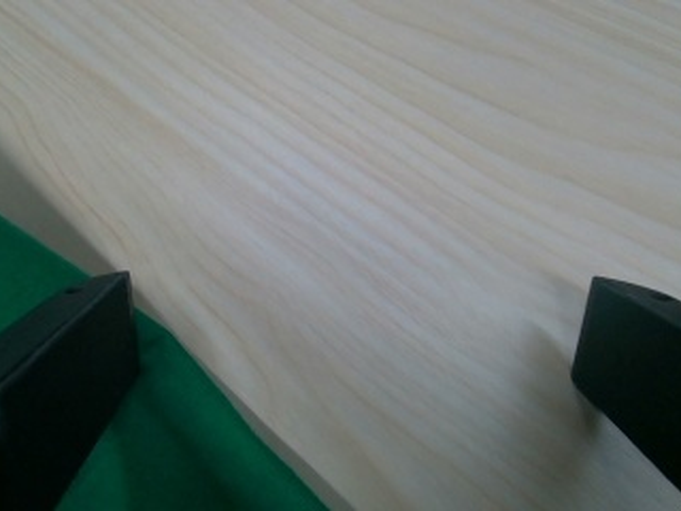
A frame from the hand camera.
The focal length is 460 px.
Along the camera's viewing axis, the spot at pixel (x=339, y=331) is 0.10 m out.
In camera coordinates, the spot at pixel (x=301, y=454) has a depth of 0.09 m.
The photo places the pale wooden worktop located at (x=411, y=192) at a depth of 0.12 m.
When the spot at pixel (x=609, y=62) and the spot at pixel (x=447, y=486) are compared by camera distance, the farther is the spot at pixel (x=609, y=62).
